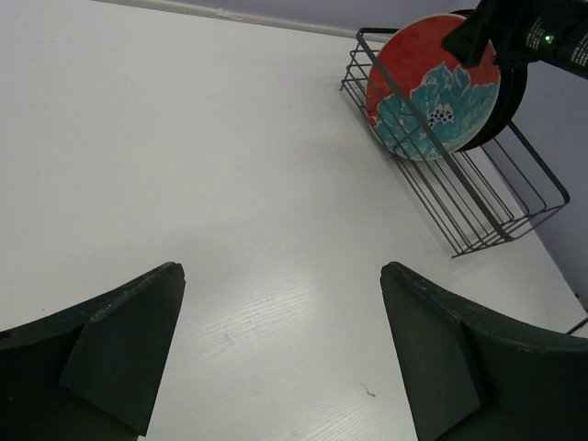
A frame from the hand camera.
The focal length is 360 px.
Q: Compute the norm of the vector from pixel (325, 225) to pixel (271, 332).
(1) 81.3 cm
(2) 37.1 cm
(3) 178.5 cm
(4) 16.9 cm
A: 4
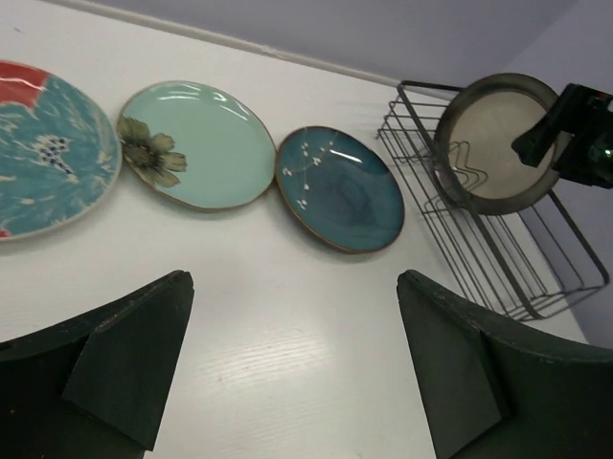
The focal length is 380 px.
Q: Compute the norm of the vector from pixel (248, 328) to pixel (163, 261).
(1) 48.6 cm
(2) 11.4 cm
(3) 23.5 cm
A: 2
